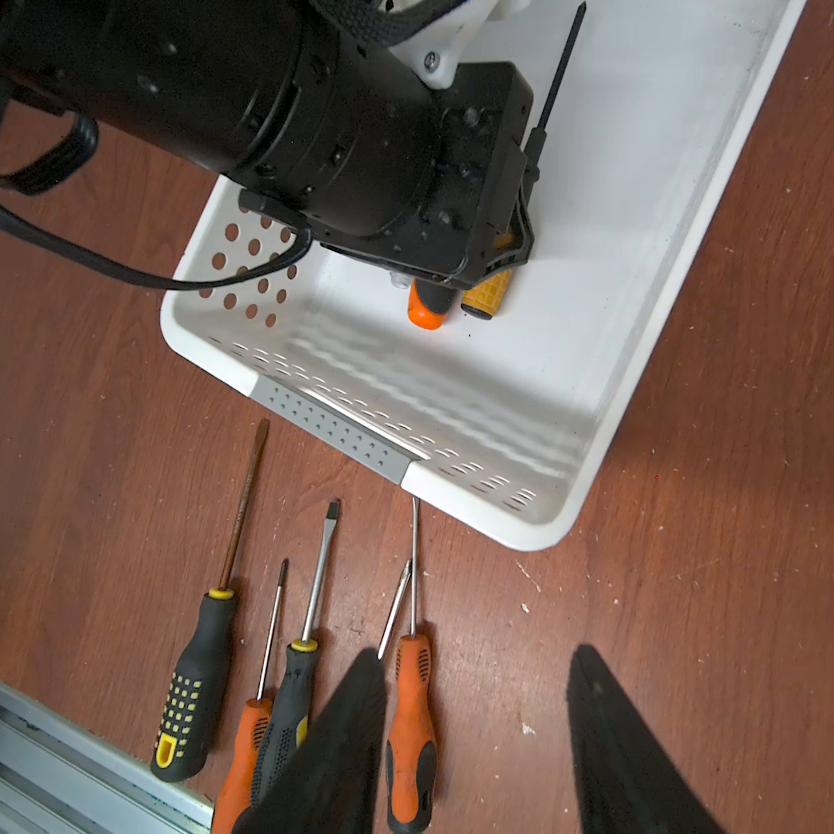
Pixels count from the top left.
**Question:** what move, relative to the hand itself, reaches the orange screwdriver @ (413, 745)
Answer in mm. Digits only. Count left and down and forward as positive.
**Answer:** 32, 158, 76

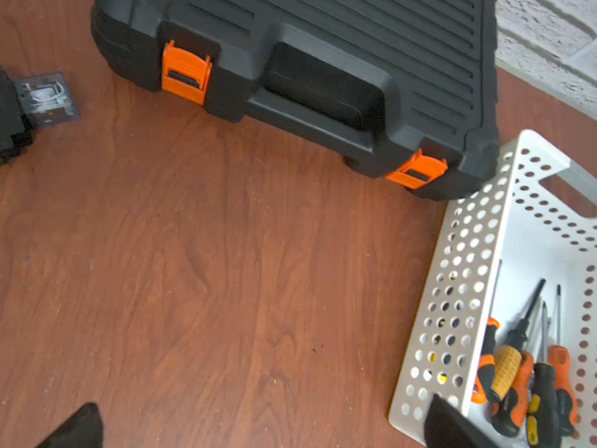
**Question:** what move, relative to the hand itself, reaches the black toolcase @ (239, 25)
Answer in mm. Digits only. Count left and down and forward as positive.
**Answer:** 18, -100, 224

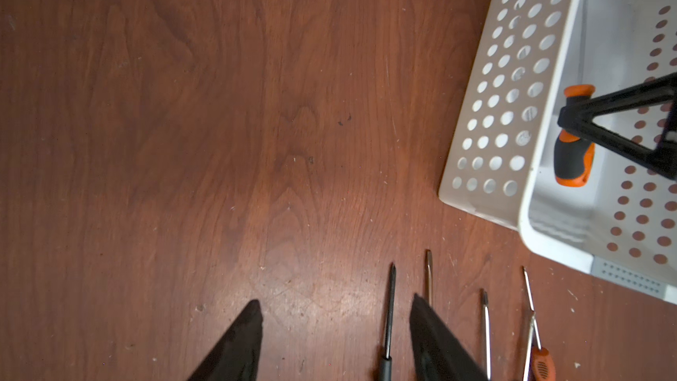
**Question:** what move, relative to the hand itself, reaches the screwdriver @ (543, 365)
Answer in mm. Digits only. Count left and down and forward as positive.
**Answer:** -193, 186, 73

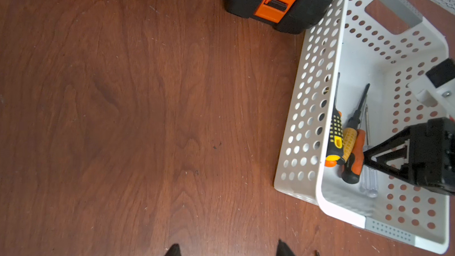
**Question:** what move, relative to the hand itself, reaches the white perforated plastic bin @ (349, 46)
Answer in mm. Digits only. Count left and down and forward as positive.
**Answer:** -218, -76, 310

